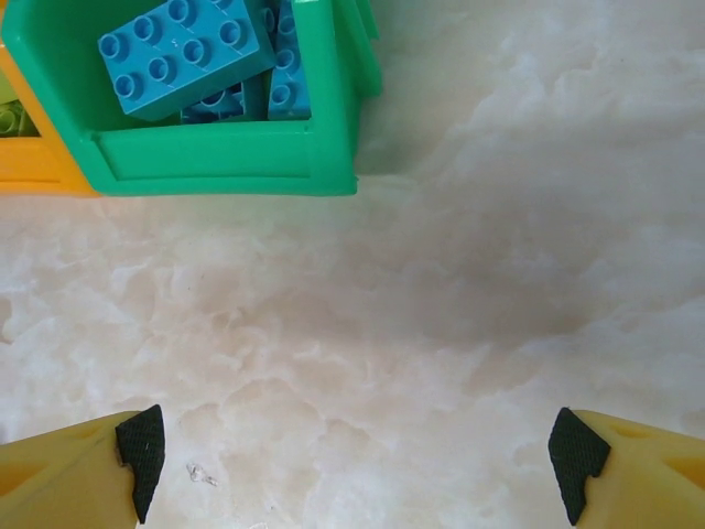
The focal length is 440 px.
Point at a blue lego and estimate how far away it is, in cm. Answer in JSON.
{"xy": [240, 101], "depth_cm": 19.1}
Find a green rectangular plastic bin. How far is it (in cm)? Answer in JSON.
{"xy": [126, 154], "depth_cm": 17.7}
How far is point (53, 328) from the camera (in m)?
0.227
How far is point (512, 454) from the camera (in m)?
0.154
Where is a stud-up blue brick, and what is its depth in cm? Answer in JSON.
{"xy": [187, 50], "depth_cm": 16.4}
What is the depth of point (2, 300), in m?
0.242
